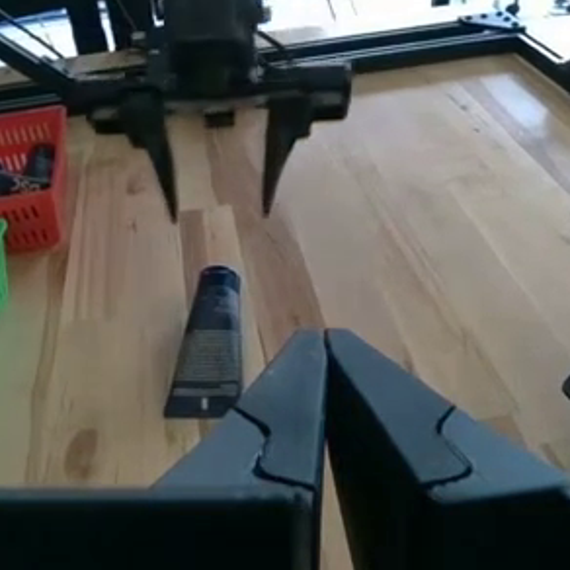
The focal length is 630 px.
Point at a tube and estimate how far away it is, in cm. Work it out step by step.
Pixel: (209, 340)
Opposite edges: (181, 337), (242, 353)
Apparent size = sqrt((242 - 181)**2 + (353 - 337)**2) = 63 px
True size ~ 4.0 cm
Distance from the camera = focal length * true size / apparent size = 630 * 4.0 / 63 = 40.0 cm
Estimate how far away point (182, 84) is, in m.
0.42
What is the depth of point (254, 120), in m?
0.65
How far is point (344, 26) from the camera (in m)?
0.81
